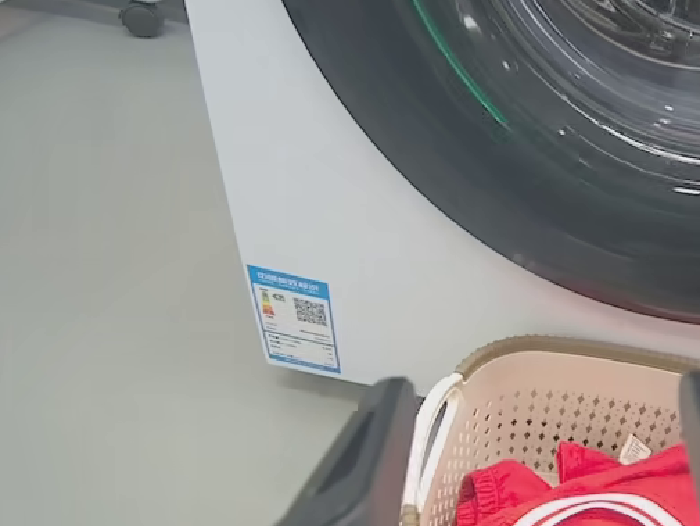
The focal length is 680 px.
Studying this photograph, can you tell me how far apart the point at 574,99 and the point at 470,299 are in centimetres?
16.9

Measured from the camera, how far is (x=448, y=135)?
402 millimetres

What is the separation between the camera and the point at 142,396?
0.56 metres

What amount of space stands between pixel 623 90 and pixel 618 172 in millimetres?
46

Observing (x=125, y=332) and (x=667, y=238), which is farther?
(x=125, y=332)

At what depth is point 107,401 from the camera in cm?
54.8

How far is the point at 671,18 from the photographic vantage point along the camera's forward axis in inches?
14.31

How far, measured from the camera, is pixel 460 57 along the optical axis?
1.254ft

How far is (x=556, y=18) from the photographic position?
37.4 cm

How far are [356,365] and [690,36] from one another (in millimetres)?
349

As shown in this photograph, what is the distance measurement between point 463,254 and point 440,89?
12.4 centimetres

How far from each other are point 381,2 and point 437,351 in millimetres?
257

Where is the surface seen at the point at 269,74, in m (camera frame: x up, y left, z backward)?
(0.114, 0.045, -0.450)

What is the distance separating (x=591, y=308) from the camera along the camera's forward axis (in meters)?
0.45

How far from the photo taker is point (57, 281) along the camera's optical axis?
63.0 centimetres

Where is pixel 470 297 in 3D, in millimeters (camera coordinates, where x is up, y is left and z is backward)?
(-25, -86, -487)

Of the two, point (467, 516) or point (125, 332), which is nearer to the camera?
point (467, 516)

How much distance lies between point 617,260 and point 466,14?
163 millimetres

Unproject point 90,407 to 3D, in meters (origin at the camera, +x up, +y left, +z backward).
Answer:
(-0.105, 0.181, -0.543)

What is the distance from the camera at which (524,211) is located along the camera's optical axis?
0.40 m
